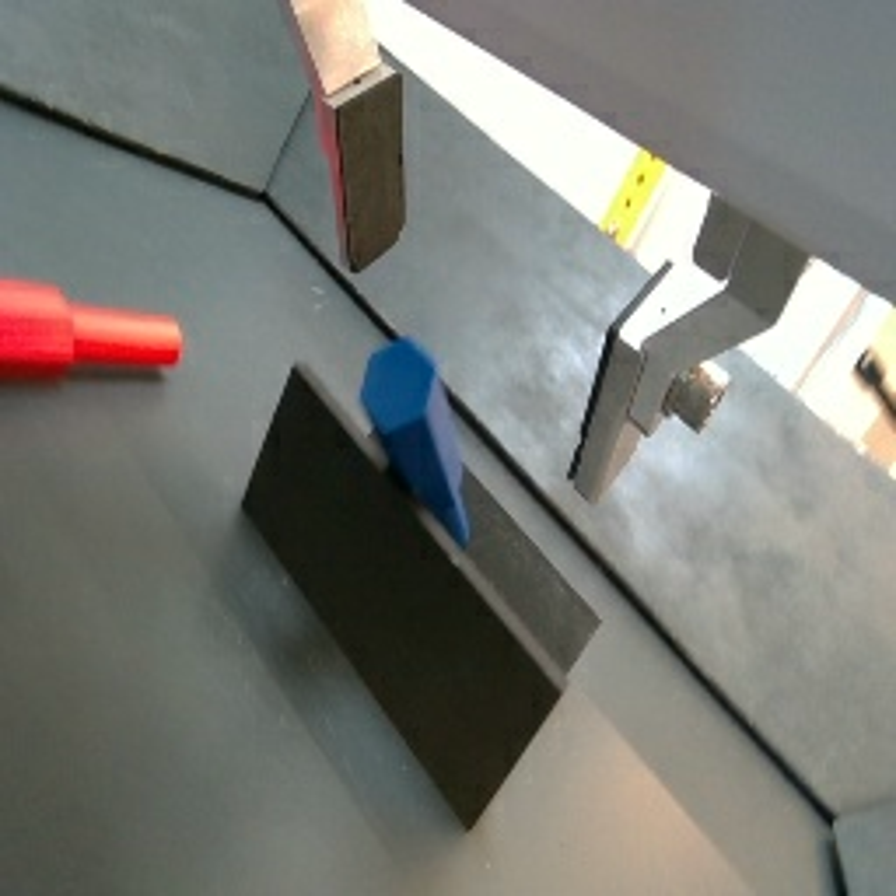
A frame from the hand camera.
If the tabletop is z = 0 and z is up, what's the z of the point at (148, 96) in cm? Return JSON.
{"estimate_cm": 2.9}
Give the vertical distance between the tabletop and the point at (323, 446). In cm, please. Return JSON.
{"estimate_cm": 3.8}
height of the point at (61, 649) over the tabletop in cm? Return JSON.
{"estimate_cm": 0.0}
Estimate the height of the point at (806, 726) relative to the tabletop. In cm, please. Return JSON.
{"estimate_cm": 2.3}
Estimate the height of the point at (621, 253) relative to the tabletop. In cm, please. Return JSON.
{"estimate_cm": 14.1}
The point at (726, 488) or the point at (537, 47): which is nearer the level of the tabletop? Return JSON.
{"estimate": "point at (726, 488)"}
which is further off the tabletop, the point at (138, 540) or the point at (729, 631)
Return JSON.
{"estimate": "point at (729, 631)"}
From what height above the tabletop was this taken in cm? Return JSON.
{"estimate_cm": 12.2}
